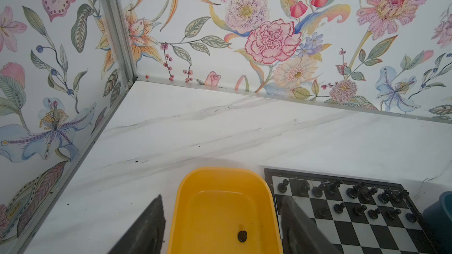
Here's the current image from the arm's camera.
Q1. How far should the hand move laterally to line up with the board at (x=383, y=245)? Roughly is fine.
A1. 11 inches to the right

Q2. How far forward, along the gripper's axis, is the board from the tips of the jaws? Roughly is fine.
A2. 5 inches

Q3. Robot, how far are your fingertips from the yellow tray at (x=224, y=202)? Roughly is fine.
A3. 12 inches

Q4. Lateral offset, tool tip to the black pawn at (x=281, y=186)? Roughly is fine.
A4. 5 inches to the right

Q5. how far in front of the tool tip is the black pawn at (x=281, y=186), along the approach
Roughly is fine.
A5. 8 inches

